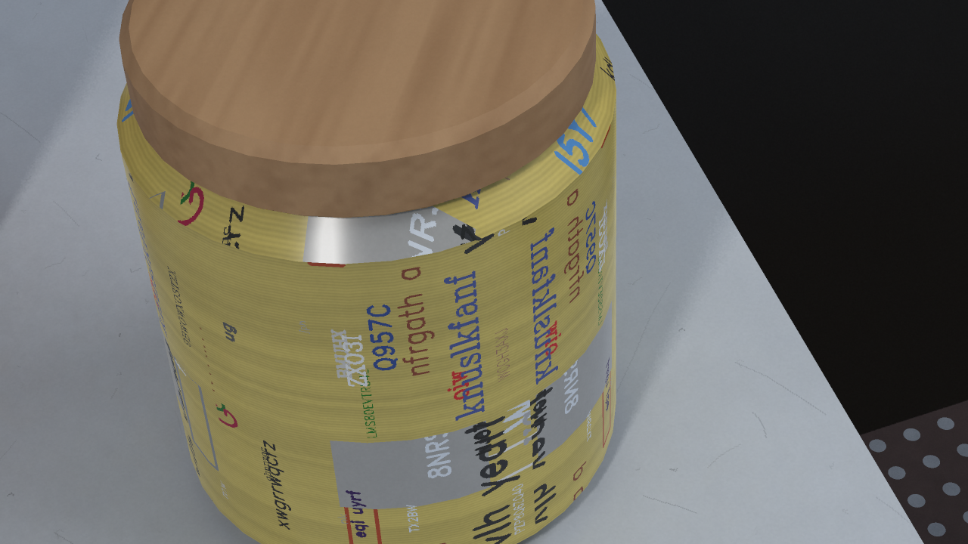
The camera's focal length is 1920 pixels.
I'd like to know how much farther the point at x=82, y=326 is than the point at x=191, y=387 from where the camera is. The point at x=82, y=326 sits 7.3 cm further back.
Tell me the distance from the viewpoint to the point at x=663, y=211. Approximately 44.7 cm.
Under 10 cm from the camera, the point at x=161, y=138? No
If you stretched a string from the point at x=82, y=326 straight to the point at x=663, y=211, how long would it be? roughly 13.6 cm
I'd like the distance from the camera to the point at x=538, y=440. Maybe 35.5 cm.
I'd like the distance from the camera to the point at x=162, y=310. I'd estimate 35.1 cm.
Give the depth of the point at x=603, y=226 relative to the camera. Estimated at 34.2 cm.
